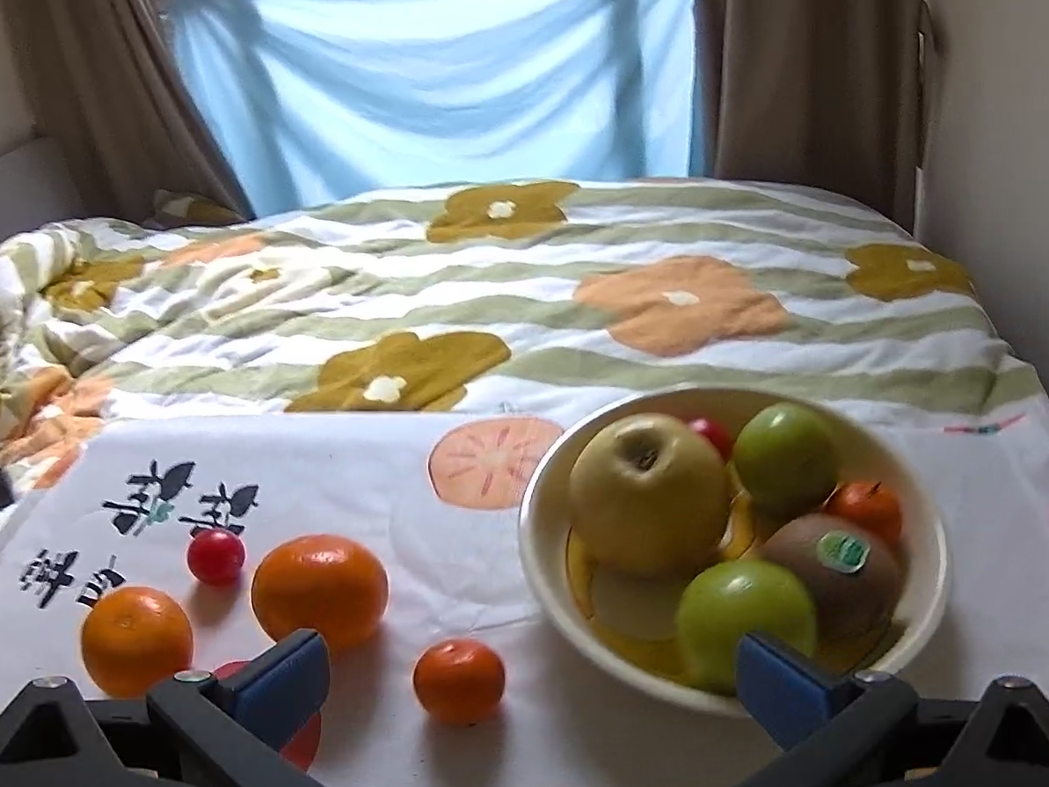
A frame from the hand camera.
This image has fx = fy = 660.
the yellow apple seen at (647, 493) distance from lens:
26.1 centimeters
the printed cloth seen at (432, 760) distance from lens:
24.2 centimeters
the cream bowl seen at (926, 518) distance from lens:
26.7 centimeters
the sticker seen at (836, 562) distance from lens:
24.0 centimeters
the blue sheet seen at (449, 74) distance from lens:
134.1 centimeters
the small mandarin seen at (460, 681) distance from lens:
24.2 centimeters
